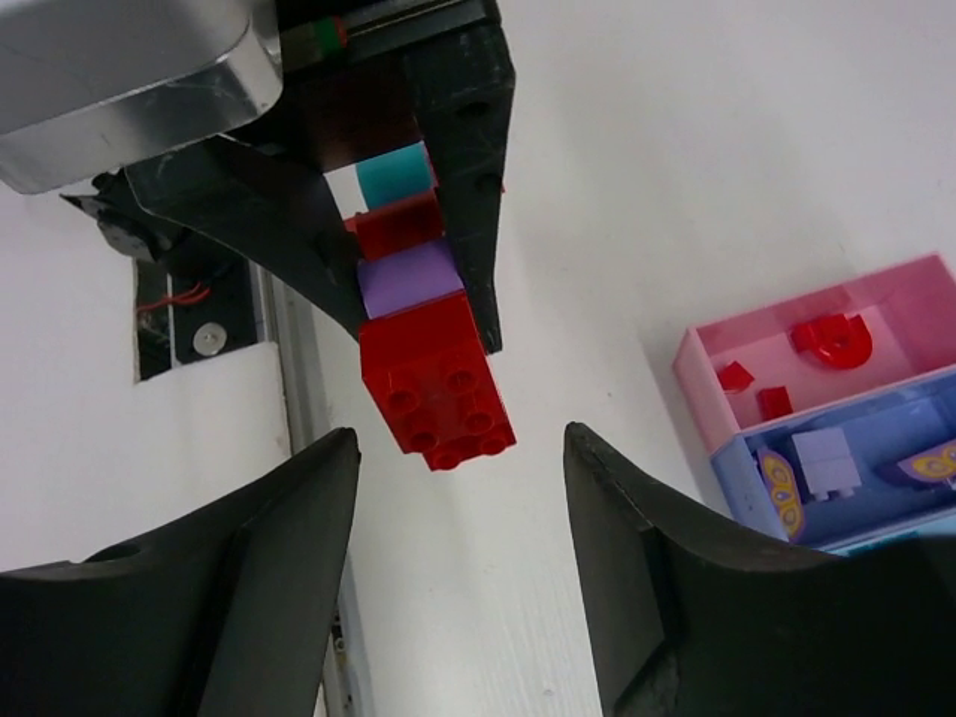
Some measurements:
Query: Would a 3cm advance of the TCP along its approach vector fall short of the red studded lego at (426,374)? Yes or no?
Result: no
